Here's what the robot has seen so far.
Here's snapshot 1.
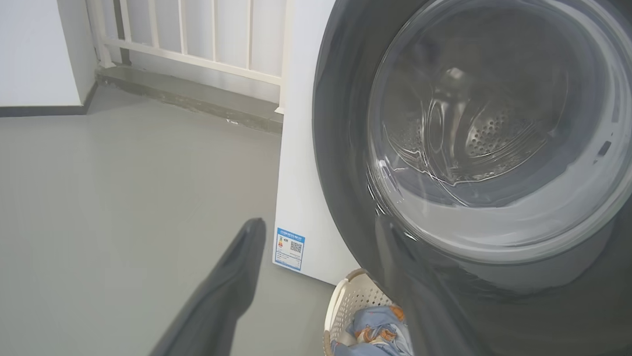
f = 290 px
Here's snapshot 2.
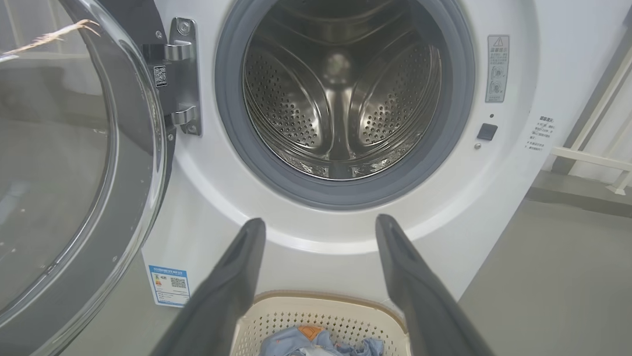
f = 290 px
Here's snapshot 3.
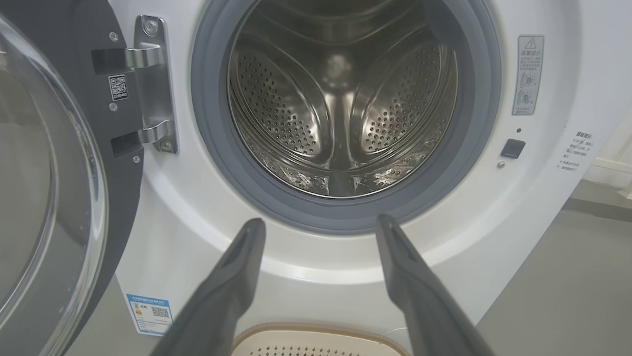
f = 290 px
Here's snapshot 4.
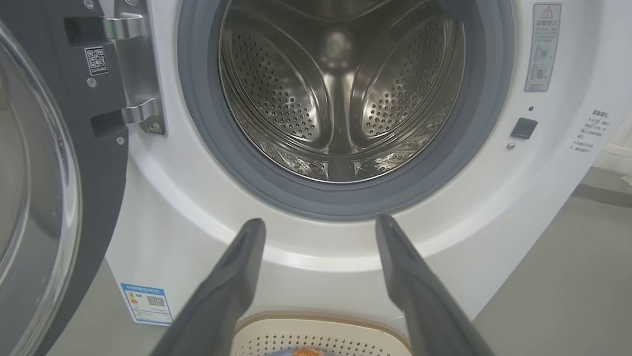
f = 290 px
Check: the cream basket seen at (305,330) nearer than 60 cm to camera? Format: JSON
{"result": true}
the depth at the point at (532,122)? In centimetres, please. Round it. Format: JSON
{"result_cm": 29}
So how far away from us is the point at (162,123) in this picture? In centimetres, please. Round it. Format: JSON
{"result_cm": 29}
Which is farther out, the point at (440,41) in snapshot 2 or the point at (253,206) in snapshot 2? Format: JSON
{"result": "point at (253,206) in snapshot 2"}
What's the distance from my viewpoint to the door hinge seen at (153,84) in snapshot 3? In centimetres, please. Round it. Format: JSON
{"result_cm": 27}
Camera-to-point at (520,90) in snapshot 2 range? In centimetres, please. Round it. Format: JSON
{"result_cm": 33}
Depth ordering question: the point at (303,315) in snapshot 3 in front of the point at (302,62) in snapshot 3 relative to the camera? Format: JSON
{"result": true}
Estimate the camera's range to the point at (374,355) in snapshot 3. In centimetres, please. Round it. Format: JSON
{"result_cm": 45}
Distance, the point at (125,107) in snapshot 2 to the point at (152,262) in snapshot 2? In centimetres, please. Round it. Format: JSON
{"result_cm": 36}
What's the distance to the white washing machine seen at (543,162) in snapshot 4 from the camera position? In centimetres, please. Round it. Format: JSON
{"result_cm": 30}
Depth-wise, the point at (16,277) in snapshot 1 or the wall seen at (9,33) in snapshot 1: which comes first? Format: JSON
{"result": "point at (16,277) in snapshot 1"}
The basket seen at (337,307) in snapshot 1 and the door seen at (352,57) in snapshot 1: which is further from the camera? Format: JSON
{"result": "basket"}
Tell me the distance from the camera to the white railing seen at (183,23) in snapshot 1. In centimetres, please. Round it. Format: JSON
{"result_cm": 125}
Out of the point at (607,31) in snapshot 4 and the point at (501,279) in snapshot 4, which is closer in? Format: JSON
{"result": "point at (607,31) in snapshot 4"}
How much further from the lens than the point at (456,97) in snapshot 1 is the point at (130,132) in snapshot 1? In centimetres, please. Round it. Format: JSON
{"result_cm": 74}
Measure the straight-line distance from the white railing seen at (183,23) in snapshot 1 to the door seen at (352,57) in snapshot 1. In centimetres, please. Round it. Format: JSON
{"result_cm": 118}
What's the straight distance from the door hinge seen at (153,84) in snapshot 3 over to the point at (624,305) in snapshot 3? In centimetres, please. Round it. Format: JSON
{"result_cm": 117}
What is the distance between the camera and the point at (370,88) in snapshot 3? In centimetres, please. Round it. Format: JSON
{"result_cm": 58}
